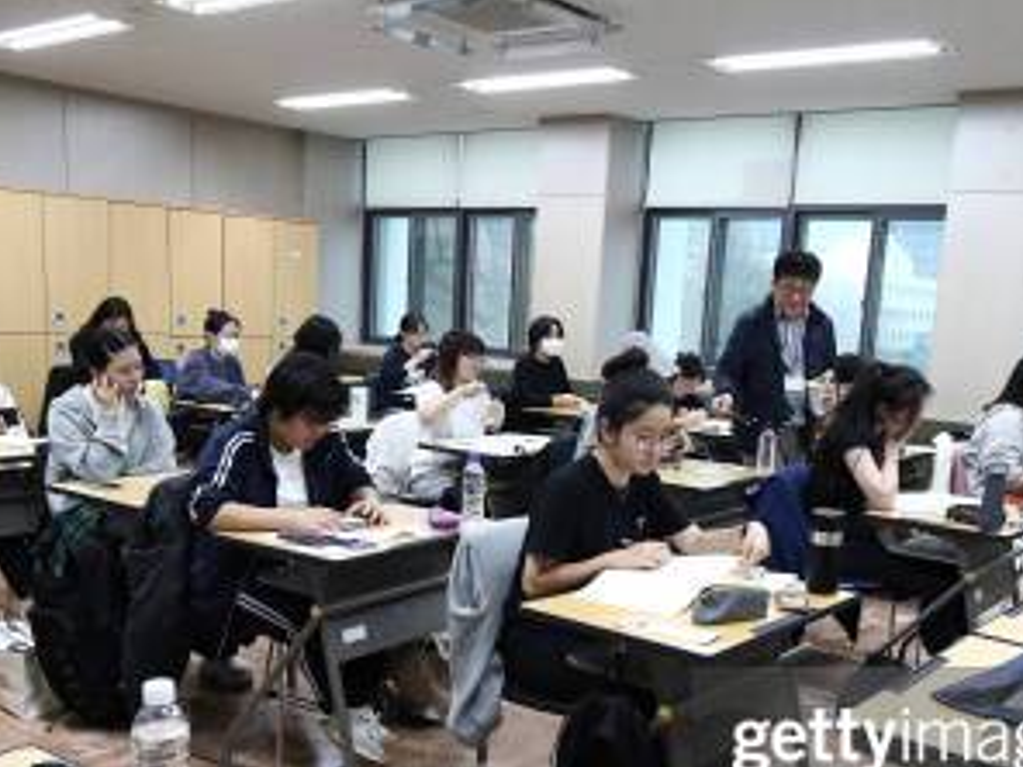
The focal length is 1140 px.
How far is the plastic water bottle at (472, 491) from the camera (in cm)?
441.4
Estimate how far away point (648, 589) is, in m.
2.775
